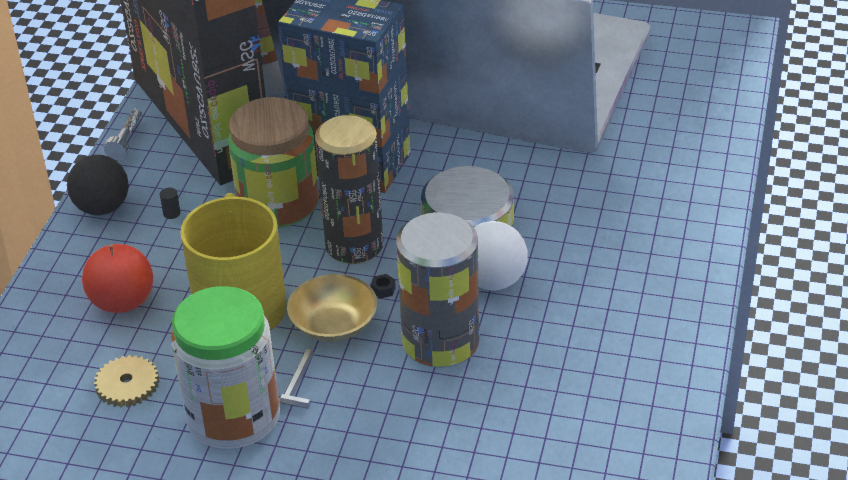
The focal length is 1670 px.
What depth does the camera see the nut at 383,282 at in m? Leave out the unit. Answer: 1.48
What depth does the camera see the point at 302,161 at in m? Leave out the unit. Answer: 1.50
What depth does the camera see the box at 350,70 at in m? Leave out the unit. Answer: 1.49
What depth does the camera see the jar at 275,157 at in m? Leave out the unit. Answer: 1.49
